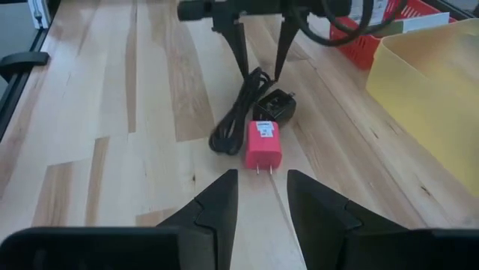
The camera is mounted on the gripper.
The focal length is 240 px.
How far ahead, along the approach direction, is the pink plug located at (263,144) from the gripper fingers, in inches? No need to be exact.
5
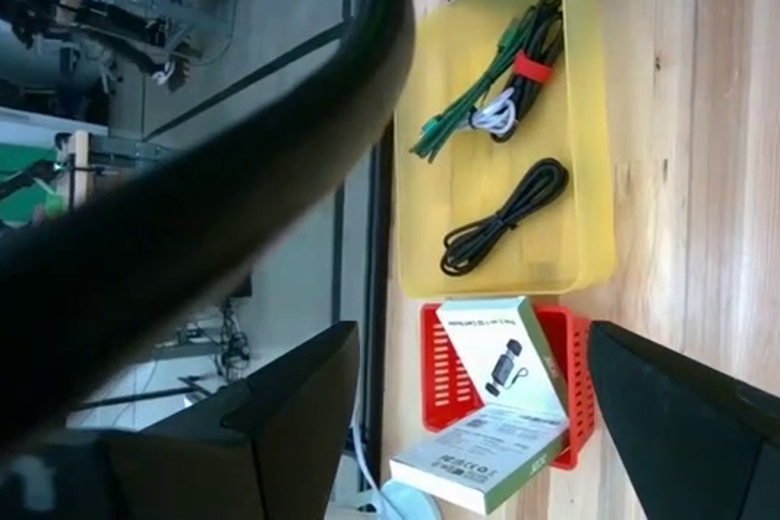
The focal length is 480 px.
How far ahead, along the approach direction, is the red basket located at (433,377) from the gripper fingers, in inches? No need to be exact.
11
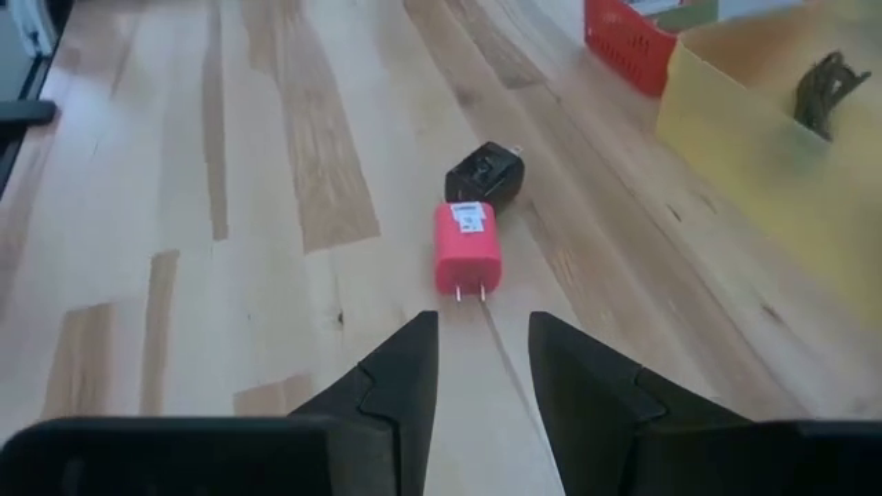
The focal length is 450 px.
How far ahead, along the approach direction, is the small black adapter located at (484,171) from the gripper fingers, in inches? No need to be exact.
6
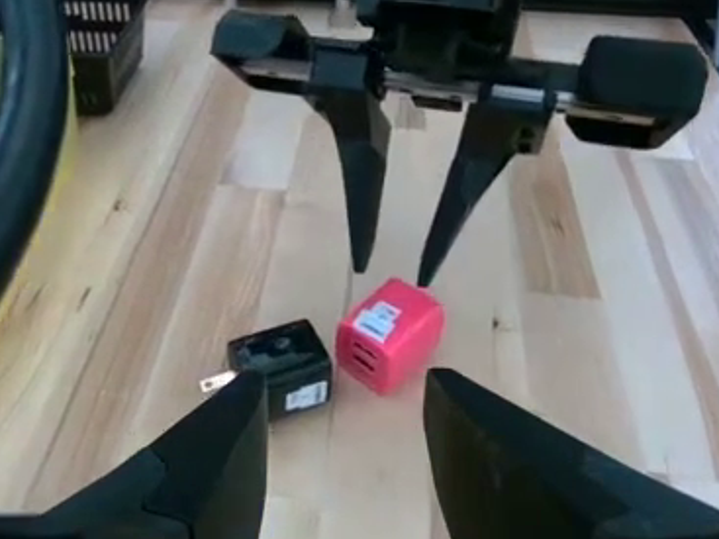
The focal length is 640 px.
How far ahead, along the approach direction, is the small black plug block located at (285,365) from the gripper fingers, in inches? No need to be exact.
6
